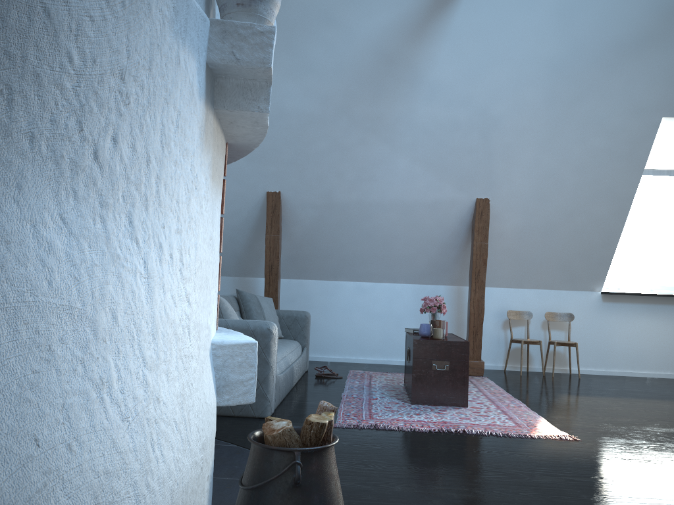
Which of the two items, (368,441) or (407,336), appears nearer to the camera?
(368,441)

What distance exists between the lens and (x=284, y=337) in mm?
5887

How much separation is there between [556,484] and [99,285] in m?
2.32

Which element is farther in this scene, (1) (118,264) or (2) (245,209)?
(2) (245,209)

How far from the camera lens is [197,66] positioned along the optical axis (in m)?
1.60

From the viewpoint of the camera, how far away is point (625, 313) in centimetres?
672

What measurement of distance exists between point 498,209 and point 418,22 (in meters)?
2.14

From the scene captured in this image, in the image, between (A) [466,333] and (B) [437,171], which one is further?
(A) [466,333]

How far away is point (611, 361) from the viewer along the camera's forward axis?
670cm

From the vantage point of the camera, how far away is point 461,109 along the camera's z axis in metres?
5.56

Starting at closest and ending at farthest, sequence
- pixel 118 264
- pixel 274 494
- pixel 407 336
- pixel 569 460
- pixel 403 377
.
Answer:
pixel 118 264
pixel 274 494
pixel 569 460
pixel 407 336
pixel 403 377

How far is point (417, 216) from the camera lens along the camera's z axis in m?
6.31

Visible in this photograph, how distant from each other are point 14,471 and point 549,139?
223 inches

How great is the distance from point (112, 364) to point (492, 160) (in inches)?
208

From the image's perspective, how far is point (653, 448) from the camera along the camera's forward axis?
3.38 m

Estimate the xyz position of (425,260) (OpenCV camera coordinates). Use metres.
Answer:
(1.01, 0.09, 6.67)

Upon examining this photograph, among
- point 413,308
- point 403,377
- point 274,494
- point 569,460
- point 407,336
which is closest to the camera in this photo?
point 274,494

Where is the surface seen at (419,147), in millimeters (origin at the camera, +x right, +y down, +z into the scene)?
(825, -1048, 5826)

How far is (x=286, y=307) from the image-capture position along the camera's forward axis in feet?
22.8

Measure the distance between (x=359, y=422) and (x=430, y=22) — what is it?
3465 mm

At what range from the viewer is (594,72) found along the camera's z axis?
5.26 metres

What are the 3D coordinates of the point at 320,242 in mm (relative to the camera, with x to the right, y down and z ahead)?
(-183, -116, 6609)

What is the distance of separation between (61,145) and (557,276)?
636 centimetres
